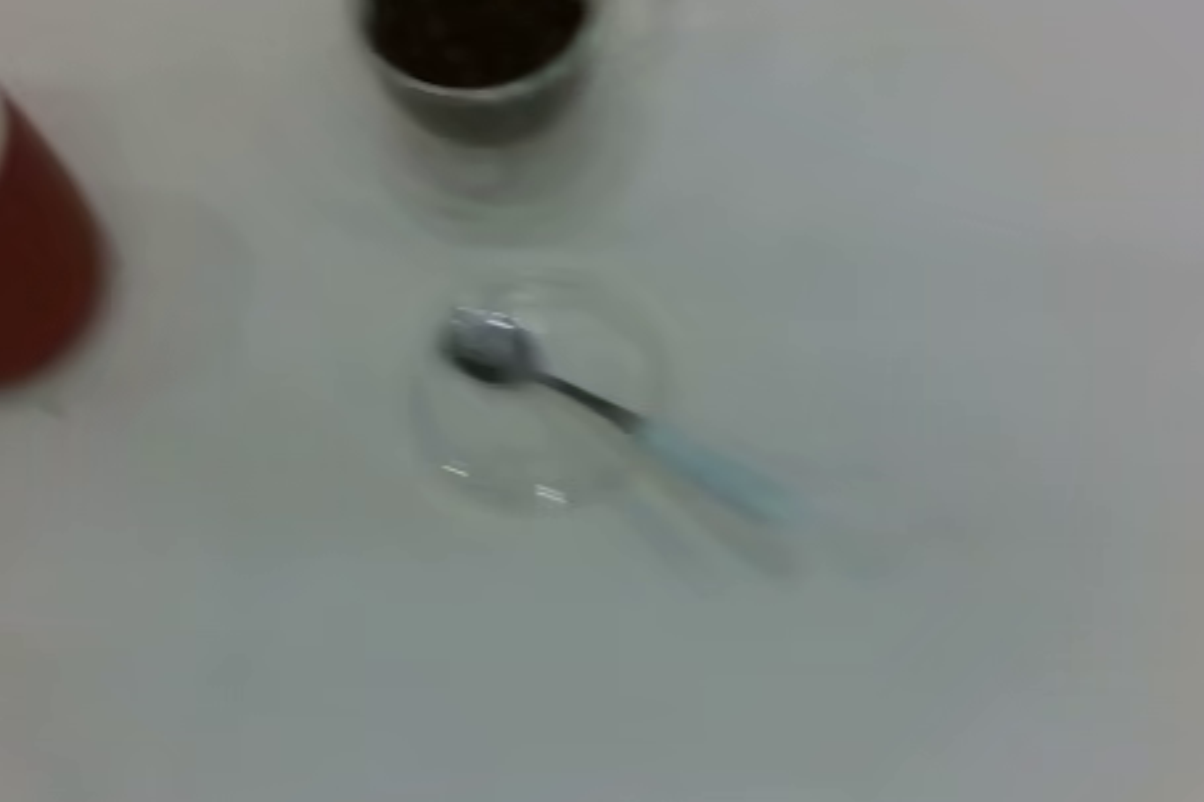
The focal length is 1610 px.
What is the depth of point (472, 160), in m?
0.561
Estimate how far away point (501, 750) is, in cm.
50.4
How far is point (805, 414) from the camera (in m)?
0.539
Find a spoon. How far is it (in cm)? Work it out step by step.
Location: (490, 348)
Edges: (448, 325), (794, 501)
Size in the image = √((794 - 448)² + (501 - 325)²) = 388 px
Real size ≈ 13.4 cm
Distance = focal length · real size / size in the image = 1610 · 13.4 / 388 = 55.6 cm
